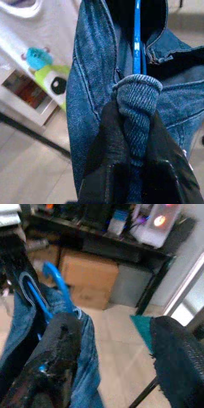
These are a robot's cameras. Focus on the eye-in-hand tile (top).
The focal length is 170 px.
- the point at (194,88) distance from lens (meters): 0.118
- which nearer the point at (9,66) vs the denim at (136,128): denim at (136,128)
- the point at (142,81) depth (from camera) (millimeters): 69
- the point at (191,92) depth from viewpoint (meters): 0.116
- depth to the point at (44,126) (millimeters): 1189
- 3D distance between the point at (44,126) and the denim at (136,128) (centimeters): 120.4
